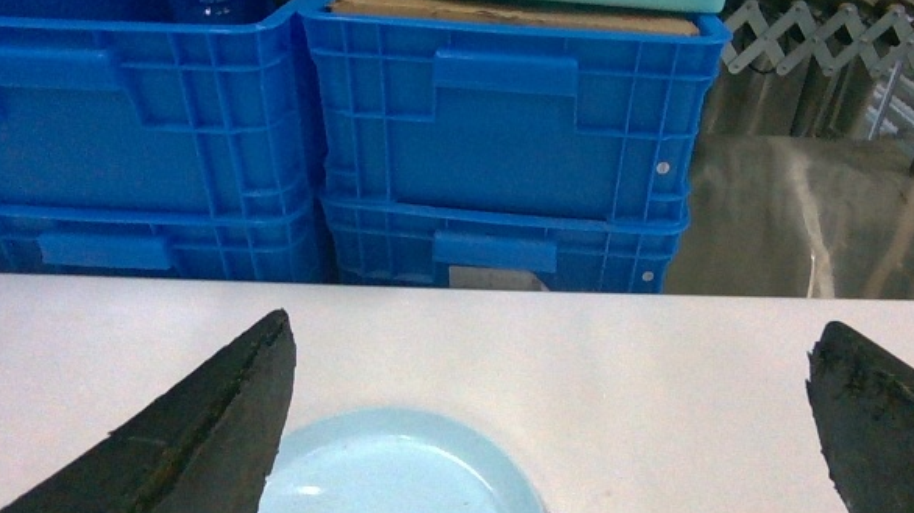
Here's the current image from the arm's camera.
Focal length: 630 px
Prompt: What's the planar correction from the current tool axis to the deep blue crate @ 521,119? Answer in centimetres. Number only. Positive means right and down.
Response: (0.6, 12.2)

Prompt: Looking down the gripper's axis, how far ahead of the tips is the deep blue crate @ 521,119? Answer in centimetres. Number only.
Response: 37.1

